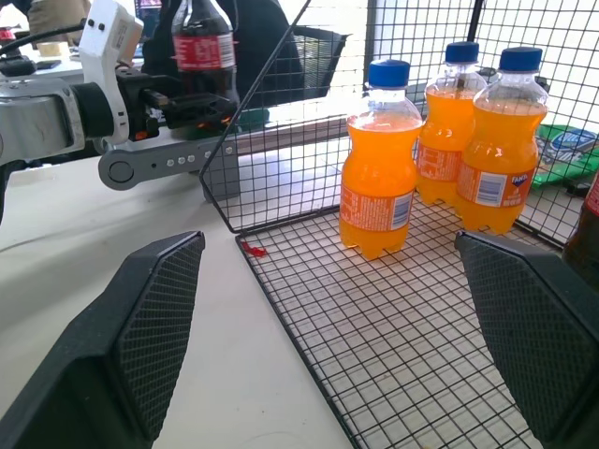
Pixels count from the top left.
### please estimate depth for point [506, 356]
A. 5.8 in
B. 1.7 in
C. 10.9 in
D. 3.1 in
D.

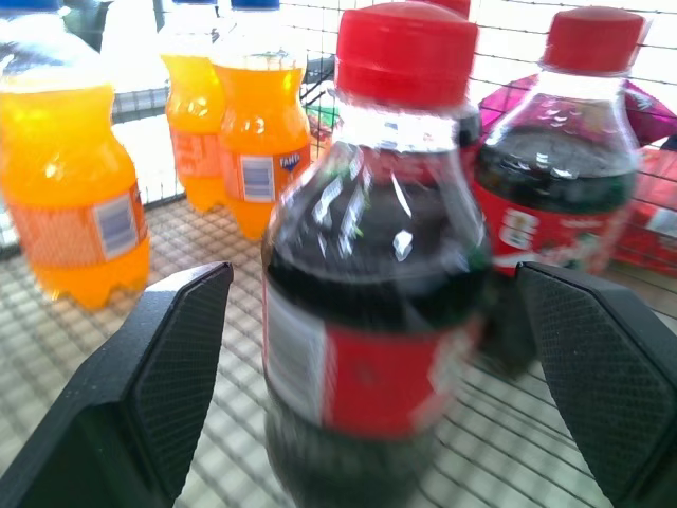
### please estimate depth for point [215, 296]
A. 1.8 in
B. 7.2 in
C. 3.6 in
C.

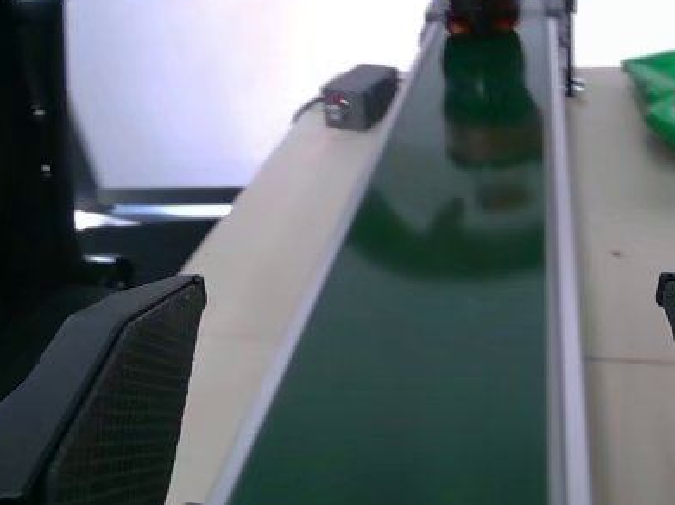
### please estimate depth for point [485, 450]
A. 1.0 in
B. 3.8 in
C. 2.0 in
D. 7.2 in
D.

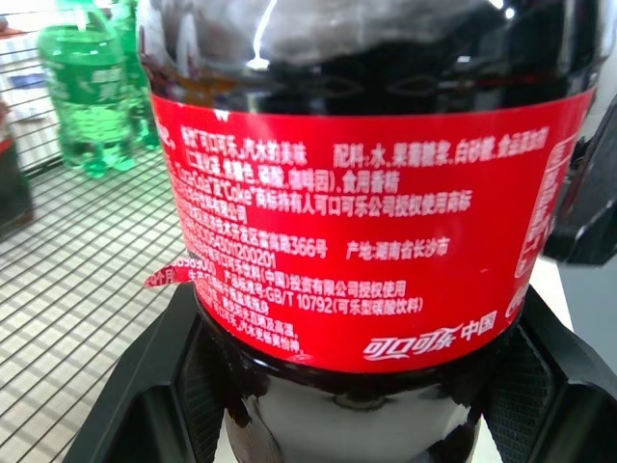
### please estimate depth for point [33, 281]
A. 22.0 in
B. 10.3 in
B.

